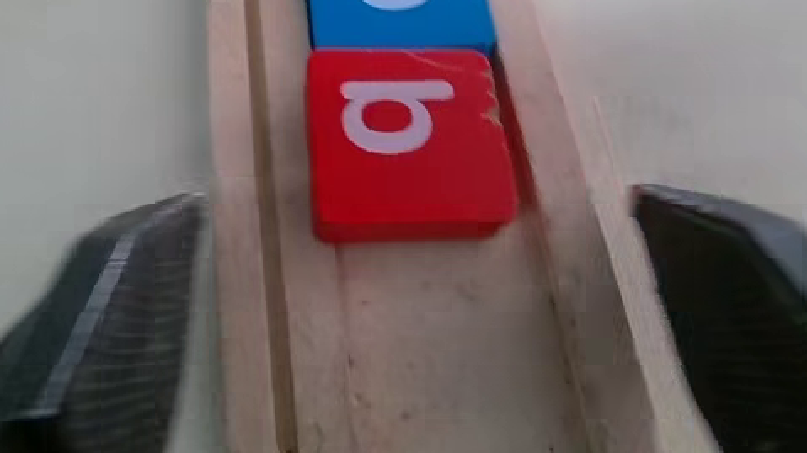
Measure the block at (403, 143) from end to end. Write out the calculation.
Actual size ~ 2.9 cm
Edge pixels: (308, 147), (507, 139)
Size in pixels = sqrt((507 - 308)**2 + (147 - 139)**2) = 199 px
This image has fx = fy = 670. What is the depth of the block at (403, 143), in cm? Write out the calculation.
Depth = focal length * actual size / size in pixels = 670 * 2.9 / 199 = 9.8 cm
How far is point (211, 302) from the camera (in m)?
0.101
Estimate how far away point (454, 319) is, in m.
0.096
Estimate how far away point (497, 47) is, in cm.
11.2
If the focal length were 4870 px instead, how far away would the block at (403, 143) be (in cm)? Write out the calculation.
Depth = focal length * actual size / size in pixels = 4870 * 2.9 / 199 = 71.0 cm
